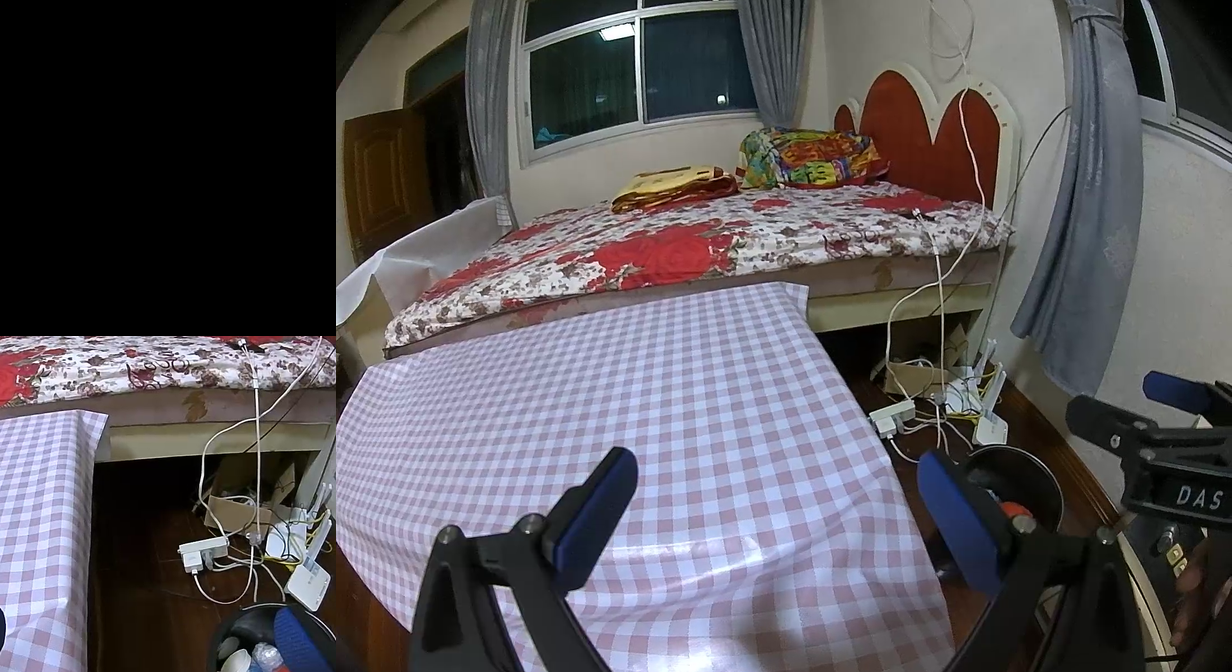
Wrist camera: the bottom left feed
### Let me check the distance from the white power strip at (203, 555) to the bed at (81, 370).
about 561 millimeters

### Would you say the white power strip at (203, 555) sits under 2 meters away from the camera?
yes

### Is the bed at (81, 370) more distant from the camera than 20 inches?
yes

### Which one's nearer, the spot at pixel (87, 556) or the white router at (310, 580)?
the spot at pixel (87, 556)

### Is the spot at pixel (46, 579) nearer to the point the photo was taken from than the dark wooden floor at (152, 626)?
yes

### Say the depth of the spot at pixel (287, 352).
about 759 millimeters

